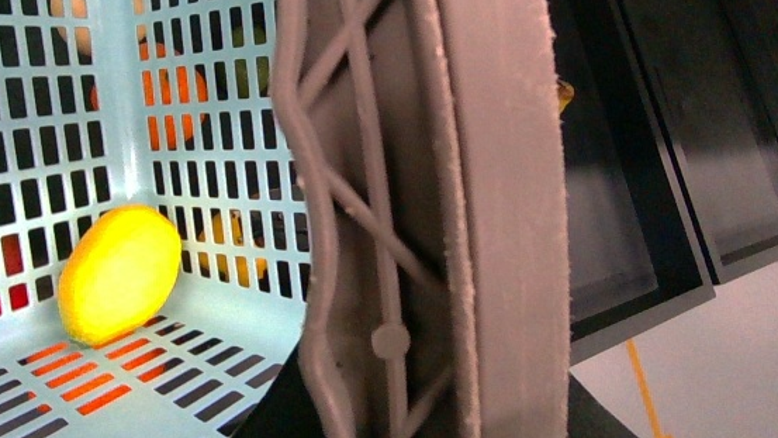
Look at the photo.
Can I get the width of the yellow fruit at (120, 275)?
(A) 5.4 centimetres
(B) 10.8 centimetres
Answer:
A
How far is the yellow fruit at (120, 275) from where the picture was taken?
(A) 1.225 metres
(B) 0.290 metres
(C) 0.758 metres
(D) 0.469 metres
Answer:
B
